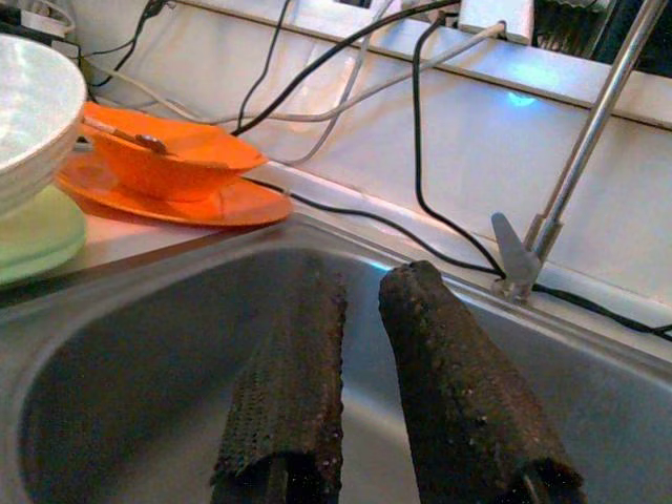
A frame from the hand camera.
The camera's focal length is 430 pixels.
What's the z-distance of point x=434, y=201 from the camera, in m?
Approximately 0.510m.
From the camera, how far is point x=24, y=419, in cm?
Its depth is about 17.0cm.
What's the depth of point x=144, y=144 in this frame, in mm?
I'd say 357mm.
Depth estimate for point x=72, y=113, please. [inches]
Approximately 9.3in.
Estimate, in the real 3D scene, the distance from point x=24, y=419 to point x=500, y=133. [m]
My estimate is 0.467m.
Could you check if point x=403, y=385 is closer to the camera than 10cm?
Yes
